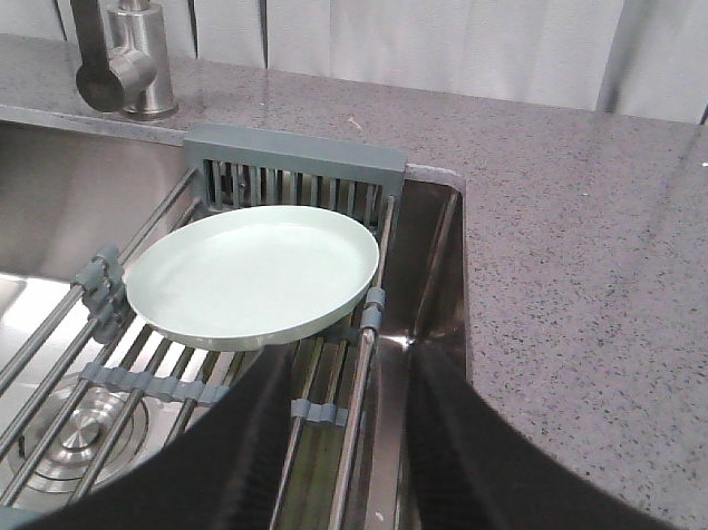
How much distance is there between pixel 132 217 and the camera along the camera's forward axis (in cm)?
55.1

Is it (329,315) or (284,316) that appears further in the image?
(284,316)

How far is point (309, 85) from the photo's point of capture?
1.966 feet

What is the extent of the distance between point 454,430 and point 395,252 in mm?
438

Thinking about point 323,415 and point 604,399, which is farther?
point 323,415

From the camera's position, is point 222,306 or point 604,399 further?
point 222,306

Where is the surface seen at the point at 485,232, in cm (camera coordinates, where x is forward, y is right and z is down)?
(40.3, 9.6, -2.4)

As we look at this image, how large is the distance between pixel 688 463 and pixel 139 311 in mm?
321

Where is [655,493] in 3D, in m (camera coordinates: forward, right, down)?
(0.245, 0.131, 0.100)

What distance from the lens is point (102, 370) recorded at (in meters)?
0.374

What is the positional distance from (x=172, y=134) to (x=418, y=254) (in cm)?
24.9

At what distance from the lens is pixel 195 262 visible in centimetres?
44.4

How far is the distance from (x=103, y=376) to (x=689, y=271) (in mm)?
400

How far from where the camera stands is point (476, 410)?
90 millimetres

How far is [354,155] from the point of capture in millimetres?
477

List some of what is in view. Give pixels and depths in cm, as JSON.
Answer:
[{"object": "plate", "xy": [252, 271], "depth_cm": 43.4}]

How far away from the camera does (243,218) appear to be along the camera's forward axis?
1.581 ft

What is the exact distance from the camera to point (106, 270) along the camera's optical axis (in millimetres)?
365
